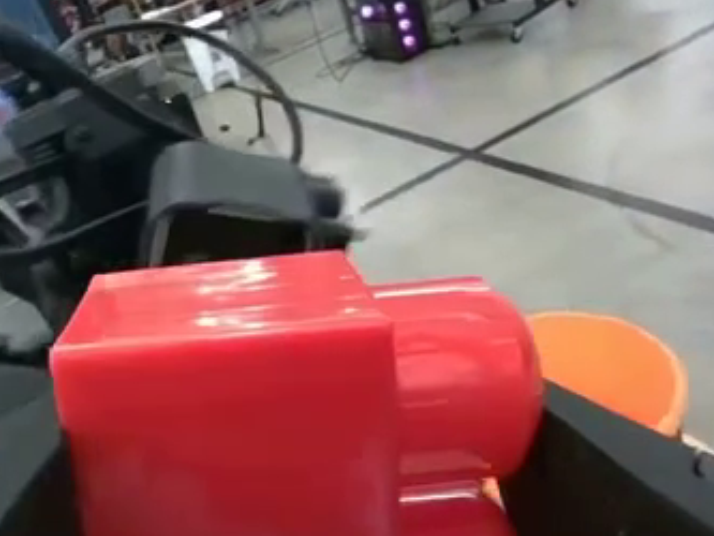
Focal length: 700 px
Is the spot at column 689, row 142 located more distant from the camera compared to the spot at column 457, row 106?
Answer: no
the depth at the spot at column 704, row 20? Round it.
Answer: Roughly 4.0 m from the viewpoint.
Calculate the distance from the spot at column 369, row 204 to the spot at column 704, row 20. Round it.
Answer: That's roughly 2.1 m.
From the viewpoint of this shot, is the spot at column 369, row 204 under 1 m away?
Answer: no
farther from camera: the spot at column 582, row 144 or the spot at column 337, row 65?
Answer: The spot at column 337, row 65 lies farther out.
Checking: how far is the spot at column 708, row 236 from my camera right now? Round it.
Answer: It's about 2.4 m away.
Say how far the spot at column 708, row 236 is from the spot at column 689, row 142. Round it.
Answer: About 0.7 m.
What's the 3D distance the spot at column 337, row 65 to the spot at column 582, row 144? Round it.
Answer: Looks like 2.5 m.
